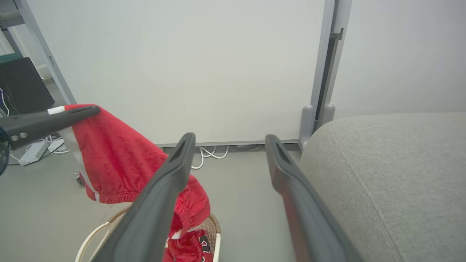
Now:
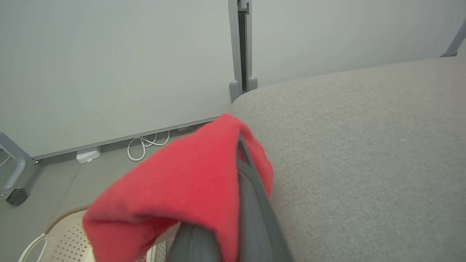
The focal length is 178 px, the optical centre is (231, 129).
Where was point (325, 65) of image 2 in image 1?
[417, 102]
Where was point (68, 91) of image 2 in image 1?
[154, 93]
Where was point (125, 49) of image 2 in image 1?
[212, 62]
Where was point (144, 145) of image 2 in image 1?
[203, 154]
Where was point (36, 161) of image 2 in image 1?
hidden
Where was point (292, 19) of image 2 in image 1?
[388, 48]
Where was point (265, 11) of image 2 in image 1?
[360, 38]
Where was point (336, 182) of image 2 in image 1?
out of view
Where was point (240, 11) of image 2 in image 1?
[331, 36]
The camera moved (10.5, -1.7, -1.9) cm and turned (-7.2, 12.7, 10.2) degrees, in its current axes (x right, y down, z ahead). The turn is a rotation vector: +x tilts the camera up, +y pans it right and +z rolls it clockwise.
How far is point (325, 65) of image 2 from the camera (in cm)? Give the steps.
In image 1: (417, 102)
Lens distortion: too large to triangulate
Estimated depth ~ 76.4 cm
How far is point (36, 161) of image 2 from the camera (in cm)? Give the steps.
In image 1: hidden, so can't triangulate
Estimated depth ~ 79.1 cm
